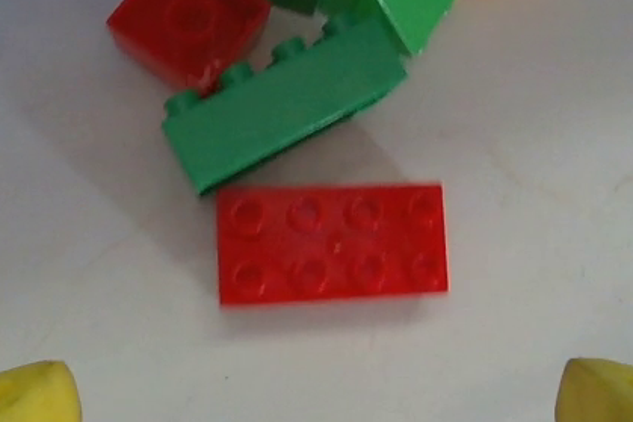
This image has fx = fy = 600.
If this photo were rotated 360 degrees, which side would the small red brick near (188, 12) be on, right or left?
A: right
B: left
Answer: B
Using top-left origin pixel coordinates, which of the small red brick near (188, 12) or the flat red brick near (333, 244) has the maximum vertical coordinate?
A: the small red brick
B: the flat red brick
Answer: B
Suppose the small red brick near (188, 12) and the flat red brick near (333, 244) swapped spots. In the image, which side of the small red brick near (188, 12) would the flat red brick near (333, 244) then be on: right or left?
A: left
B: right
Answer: A
